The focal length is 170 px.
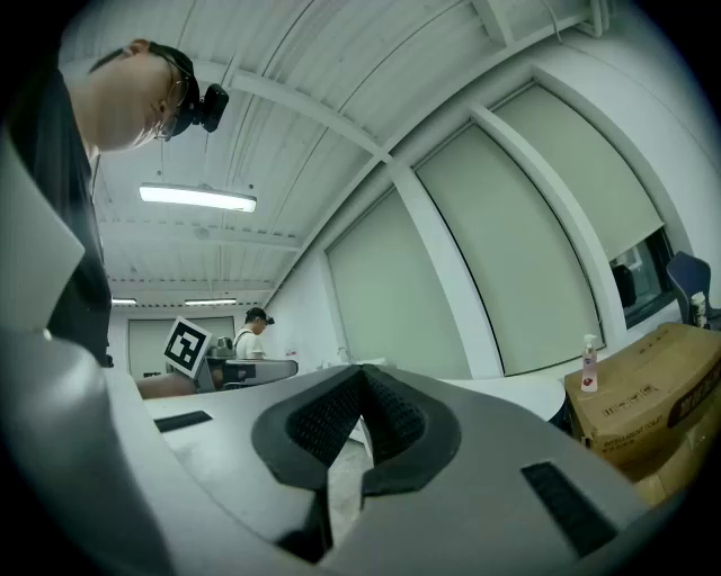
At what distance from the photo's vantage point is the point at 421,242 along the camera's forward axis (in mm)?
1628

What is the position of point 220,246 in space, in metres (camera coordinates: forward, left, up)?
(2.333, 2.342, 0.618)

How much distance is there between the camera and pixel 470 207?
1266 mm

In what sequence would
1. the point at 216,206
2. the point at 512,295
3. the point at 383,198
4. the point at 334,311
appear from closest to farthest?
the point at 512,295 → the point at 216,206 → the point at 383,198 → the point at 334,311

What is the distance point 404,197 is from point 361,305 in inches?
55.35

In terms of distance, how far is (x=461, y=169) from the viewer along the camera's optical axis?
128.3 centimetres

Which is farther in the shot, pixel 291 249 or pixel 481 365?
pixel 291 249

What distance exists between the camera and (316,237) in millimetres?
2772

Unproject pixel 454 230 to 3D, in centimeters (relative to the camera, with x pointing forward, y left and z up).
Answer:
(138.5, -85.4, 48.8)

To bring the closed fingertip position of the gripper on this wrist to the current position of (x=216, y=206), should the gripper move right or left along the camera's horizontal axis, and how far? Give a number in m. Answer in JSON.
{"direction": "left", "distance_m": 1.447}

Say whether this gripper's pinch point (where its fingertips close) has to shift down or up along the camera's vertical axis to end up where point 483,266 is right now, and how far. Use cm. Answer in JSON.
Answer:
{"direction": "up", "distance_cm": 19.9}

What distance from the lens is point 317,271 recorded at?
273.8 cm

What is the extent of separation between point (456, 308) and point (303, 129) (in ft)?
7.021

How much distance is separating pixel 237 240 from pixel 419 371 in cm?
293.3

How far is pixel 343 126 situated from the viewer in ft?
3.900

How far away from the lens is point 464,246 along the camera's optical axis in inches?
52.10

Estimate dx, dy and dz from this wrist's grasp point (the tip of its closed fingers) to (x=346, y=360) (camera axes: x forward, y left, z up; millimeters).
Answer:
(2003, 176, -959)

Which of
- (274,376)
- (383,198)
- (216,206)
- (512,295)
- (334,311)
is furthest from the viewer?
(334,311)

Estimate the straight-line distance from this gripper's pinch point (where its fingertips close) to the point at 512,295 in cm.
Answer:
150.8

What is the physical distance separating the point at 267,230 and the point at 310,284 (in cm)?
114.0

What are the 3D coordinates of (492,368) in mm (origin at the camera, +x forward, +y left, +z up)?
(995, -986, -632)

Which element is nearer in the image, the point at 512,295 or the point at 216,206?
the point at 512,295

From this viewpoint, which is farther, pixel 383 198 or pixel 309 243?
pixel 309 243

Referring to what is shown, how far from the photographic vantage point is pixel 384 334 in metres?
1.946

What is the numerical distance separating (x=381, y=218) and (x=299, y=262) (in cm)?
198.2

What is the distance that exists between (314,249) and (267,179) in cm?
134.2

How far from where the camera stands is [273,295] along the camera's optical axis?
4.523 meters
